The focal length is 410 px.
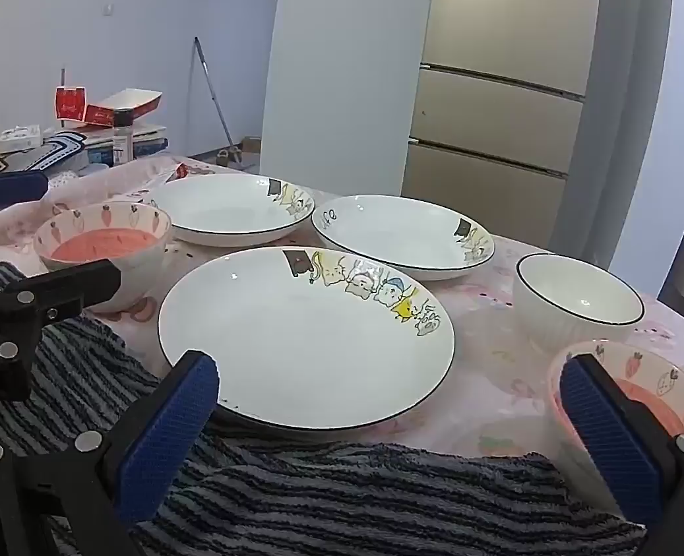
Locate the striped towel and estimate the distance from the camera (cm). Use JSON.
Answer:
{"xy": [389, 536], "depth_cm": 12.6}

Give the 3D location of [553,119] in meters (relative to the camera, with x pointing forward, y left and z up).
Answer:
(1.020, -0.626, 0.467)

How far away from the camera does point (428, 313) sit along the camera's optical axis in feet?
1.004

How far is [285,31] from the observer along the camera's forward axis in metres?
1.763

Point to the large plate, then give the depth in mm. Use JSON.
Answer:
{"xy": [303, 345], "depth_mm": 291}

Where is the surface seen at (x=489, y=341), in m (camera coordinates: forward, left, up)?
(0.320, -0.121, -0.055)

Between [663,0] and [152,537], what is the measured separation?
5.499 ft

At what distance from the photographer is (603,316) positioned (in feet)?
1.001

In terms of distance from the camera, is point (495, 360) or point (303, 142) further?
point (303, 142)

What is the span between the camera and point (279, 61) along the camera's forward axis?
1846 millimetres

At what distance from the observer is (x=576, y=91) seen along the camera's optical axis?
3.131 ft

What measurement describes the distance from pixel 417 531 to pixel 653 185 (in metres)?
1.372

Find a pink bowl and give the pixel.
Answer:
(661, 408)

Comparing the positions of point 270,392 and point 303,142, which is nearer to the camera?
point 270,392

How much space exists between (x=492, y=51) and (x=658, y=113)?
0.586 m

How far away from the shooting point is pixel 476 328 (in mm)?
337

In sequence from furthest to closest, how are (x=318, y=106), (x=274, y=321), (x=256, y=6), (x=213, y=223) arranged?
(x=256, y=6)
(x=318, y=106)
(x=213, y=223)
(x=274, y=321)

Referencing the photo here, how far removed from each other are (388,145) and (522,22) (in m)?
0.947

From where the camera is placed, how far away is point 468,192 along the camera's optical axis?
1.228 metres

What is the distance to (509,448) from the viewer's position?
221 millimetres
